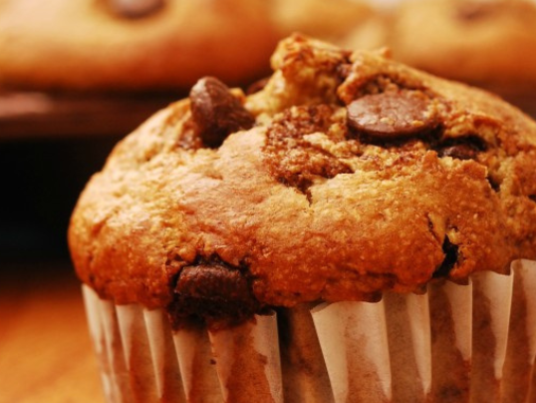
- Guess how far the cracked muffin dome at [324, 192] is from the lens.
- 17.0 cm.
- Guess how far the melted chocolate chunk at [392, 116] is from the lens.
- 17.9 cm.
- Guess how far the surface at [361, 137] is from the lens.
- 17.8 cm.
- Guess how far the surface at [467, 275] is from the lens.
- 17.1 cm.
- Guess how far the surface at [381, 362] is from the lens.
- 17.2 cm.
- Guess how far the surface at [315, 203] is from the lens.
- 16.9 cm.
